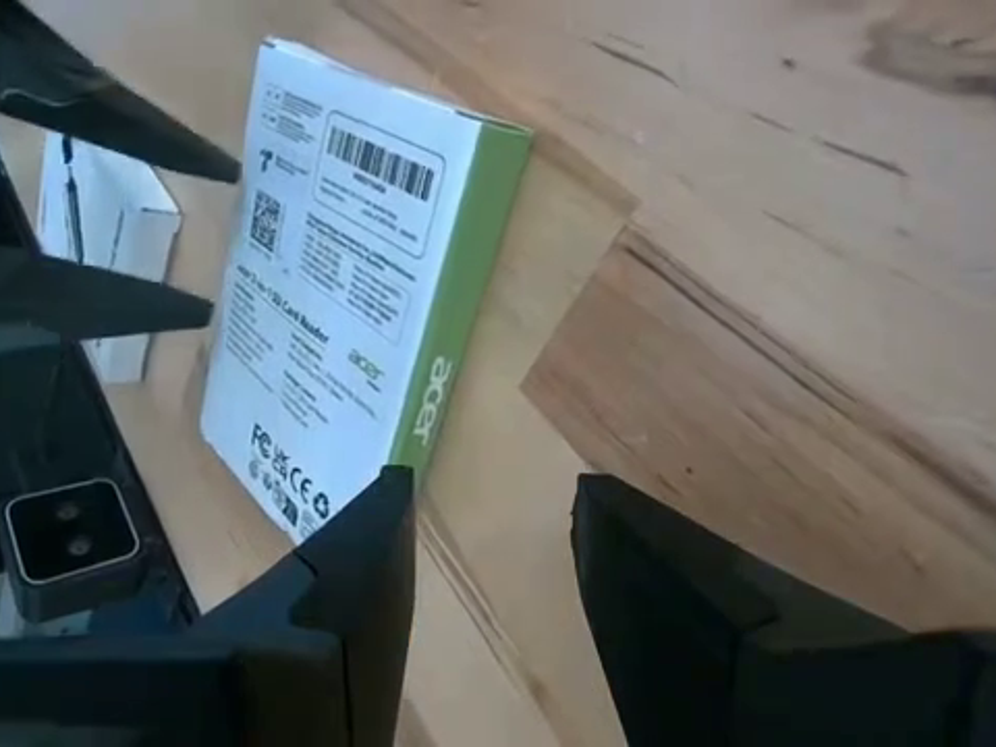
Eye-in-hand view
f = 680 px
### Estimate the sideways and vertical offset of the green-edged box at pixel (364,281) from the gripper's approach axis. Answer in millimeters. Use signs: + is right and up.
-27, 23

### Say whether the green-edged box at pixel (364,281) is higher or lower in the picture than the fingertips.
higher

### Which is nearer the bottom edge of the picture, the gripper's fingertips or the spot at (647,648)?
the spot at (647,648)

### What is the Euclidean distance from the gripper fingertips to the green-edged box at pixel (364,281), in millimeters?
63

